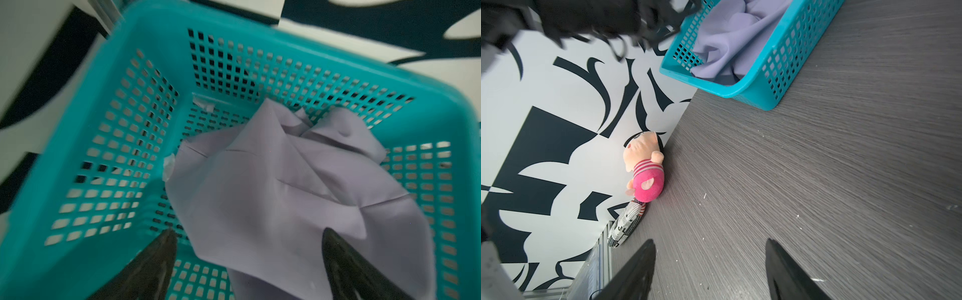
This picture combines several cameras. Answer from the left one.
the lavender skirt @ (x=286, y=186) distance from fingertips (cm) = 6.0
